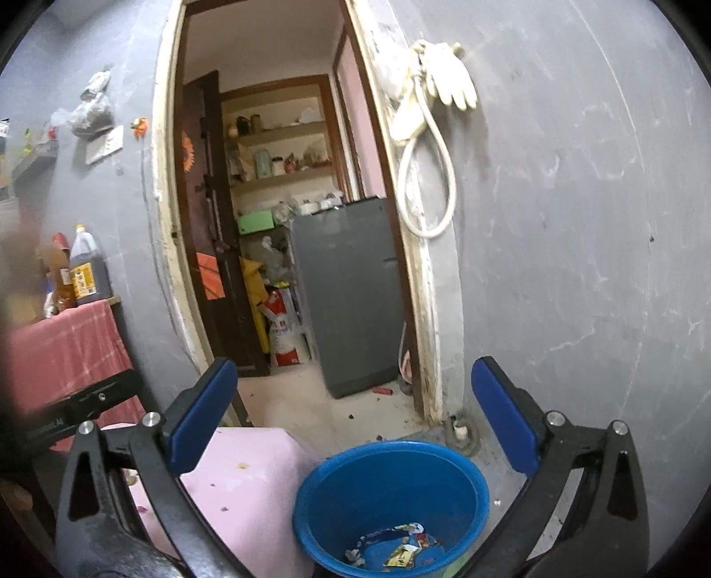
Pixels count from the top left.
Does the blue bucket near [311, 502] lie beyond 200 mm of the camera?

yes

How far is the surface at [385, 89] from me, looking through this camera?

641 mm

If I'm looking through this camera, how far away is the surface at [216, 252]?

1414 mm

